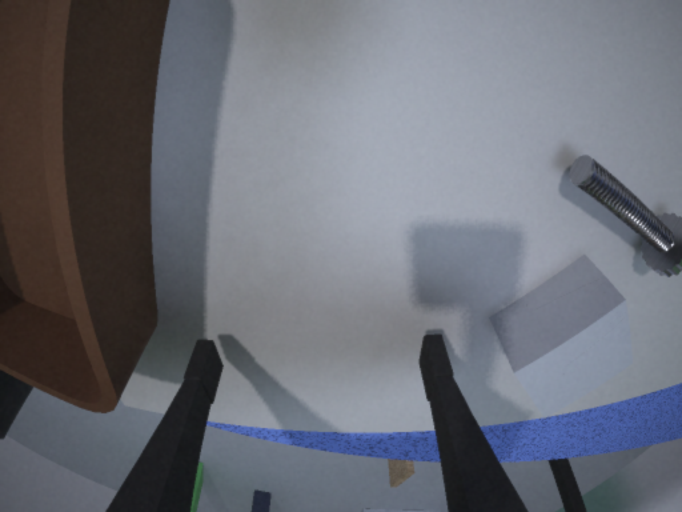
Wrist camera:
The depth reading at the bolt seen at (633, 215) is 8.2 cm.
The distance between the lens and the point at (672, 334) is 13.9 cm.
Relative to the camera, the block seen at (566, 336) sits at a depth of 9.5 cm.
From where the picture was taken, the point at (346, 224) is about 10.4 cm away.
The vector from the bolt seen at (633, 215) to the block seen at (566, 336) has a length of 4.5 cm.
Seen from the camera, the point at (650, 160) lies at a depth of 8.9 cm.
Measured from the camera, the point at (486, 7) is 7.0 cm away.
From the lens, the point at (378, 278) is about 11.5 cm away.
